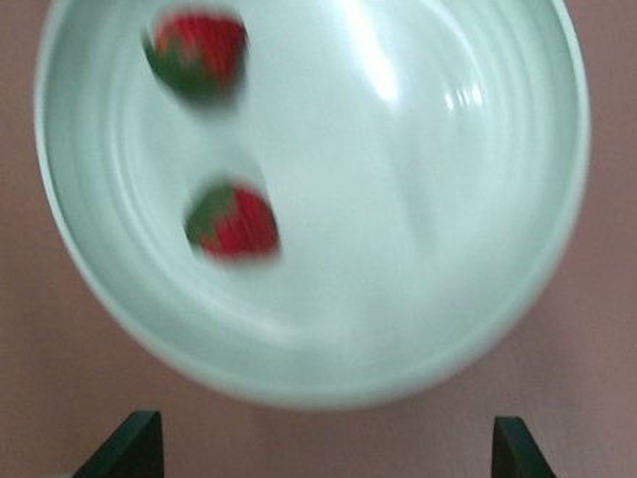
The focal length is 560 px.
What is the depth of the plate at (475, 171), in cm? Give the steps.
Actual span ≈ 19.8 cm
Edge pixels: (36, 145), (588, 145)
Apparent span = 588 - 36 = 552 px
Distance = focal length × actual span / apparent span = 560 × 19.8 / 552 = 20.1 cm
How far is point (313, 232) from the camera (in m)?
0.22
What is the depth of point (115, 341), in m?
0.24
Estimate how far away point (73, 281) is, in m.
0.24
